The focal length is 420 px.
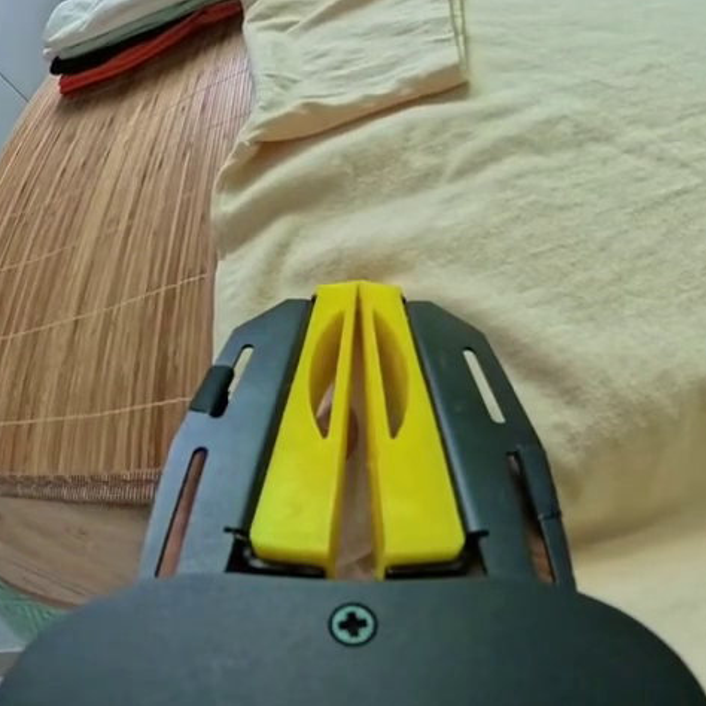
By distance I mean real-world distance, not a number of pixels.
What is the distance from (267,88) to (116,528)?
31.9 centimetres

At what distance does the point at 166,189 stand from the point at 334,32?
0.209 metres

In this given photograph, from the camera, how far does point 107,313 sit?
27.0 centimetres

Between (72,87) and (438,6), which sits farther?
(72,87)

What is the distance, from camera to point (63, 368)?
0.263 metres

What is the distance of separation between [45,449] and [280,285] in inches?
7.96

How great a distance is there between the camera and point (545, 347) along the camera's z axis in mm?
171

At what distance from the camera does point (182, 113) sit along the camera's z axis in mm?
344

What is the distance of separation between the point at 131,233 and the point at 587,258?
31.5 centimetres

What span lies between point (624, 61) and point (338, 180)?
0.218 metres

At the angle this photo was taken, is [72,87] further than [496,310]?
Yes

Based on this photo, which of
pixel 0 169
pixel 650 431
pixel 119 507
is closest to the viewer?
pixel 650 431

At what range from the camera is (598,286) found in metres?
0.171

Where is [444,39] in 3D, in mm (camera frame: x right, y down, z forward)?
(69, -229, 251)

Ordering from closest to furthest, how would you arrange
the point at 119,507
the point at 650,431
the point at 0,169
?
the point at 650,431, the point at 119,507, the point at 0,169

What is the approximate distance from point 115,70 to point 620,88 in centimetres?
58.6

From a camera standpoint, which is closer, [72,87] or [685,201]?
[685,201]

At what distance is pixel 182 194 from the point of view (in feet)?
0.962

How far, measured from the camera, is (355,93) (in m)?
0.259

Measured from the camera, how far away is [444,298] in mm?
194

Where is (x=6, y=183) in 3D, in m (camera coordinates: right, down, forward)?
(-0.433, -0.195, 0.387)

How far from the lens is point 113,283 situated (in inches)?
11.02

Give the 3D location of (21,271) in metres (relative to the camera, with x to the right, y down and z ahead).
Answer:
(-0.316, -0.068, 0.322)
